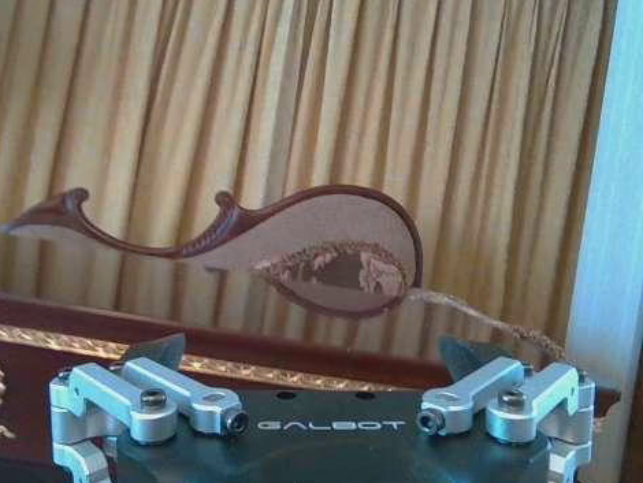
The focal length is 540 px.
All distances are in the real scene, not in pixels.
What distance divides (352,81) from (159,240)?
1233 millimetres

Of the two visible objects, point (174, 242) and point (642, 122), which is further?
point (174, 242)

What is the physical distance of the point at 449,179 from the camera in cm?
272.3

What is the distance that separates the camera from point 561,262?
2806mm

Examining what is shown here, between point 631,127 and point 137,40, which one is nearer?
point 631,127

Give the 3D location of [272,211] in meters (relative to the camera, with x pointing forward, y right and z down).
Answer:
(2.101, -0.192, -0.119)

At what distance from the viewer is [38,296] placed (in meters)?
0.480

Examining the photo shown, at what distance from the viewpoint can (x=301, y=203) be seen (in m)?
2.102

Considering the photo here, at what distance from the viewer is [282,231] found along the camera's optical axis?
2056 mm

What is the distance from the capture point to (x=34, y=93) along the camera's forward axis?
246.0 centimetres

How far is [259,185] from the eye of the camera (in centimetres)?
256.1

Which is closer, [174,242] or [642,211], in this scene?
[642,211]

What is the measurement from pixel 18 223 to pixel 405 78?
6.208ft

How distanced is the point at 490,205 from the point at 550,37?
0.918 metres

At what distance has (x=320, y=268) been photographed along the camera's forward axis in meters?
1.842

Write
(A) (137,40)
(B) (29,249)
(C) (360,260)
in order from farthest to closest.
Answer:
1. (A) (137,40)
2. (C) (360,260)
3. (B) (29,249)

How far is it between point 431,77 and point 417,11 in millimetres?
339

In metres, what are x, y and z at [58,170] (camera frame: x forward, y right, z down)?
(2.502, -1.276, -0.345)

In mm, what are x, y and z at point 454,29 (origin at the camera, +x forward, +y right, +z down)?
(2697, 670, -1070)

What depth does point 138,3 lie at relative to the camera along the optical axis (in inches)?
98.59

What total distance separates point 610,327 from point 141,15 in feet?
8.055

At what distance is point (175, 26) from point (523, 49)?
1750 millimetres

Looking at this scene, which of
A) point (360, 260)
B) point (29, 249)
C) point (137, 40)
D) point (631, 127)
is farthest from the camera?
point (137, 40)
